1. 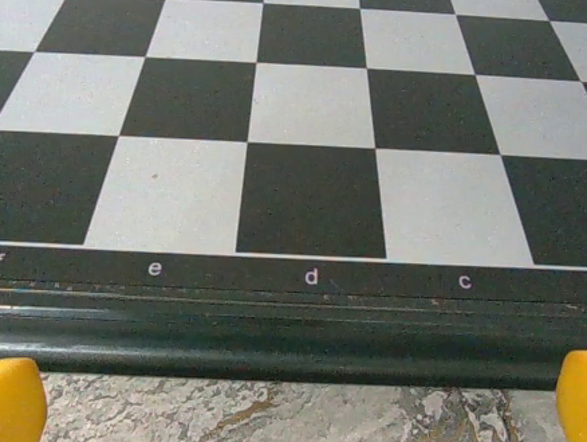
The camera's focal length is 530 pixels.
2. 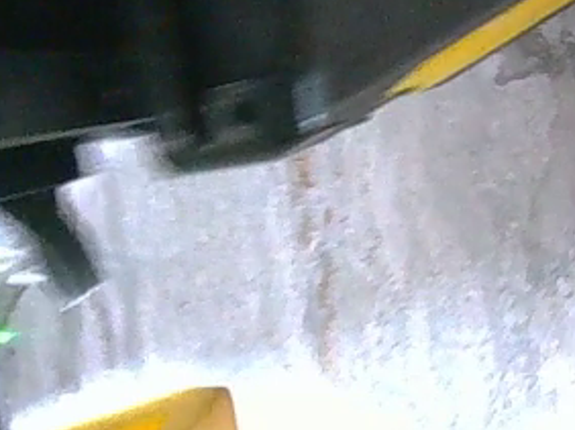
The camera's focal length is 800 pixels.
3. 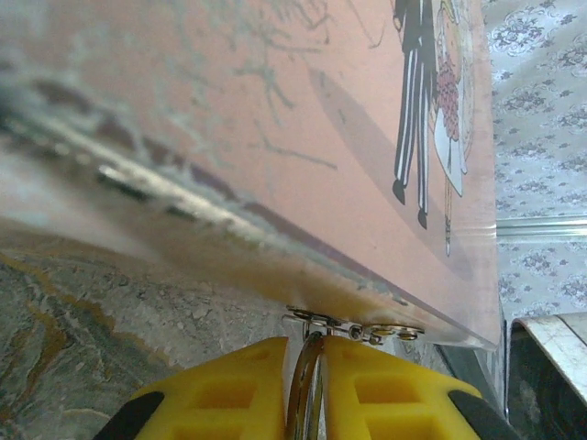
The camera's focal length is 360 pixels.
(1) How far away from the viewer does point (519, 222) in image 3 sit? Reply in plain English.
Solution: From the lens, point (519, 222) in image 3 is about 72.7 centimetres away.
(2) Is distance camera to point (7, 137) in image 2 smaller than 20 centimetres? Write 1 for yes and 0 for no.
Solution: 1
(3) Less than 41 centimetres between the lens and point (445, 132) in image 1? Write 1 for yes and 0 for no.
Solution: 1
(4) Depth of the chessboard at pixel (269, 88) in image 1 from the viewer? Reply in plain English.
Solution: By my estimate, the chessboard at pixel (269, 88) in image 1 is 17.8 centimetres from the camera.
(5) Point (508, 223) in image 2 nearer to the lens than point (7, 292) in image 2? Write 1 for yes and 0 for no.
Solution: 1
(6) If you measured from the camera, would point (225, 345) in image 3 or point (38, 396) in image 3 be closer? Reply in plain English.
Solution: In the depth comparison of point (225, 345) in image 3 and point (38, 396) in image 3, the closer one is point (38, 396) in image 3.
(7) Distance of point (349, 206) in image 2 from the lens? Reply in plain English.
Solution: The range from the camera to point (349, 206) in image 2 is 21.1 centimetres.
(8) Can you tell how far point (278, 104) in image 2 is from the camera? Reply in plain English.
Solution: From where the picture was taken, point (278, 104) in image 2 is about 7.3 centimetres away.
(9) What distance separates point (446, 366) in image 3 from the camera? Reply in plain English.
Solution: The range from the camera to point (446, 366) in image 3 is 43.1 centimetres.
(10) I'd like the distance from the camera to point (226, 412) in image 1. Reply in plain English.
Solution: The distance from the camera to point (226, 412) in image 1 is 15.6 centimetres.
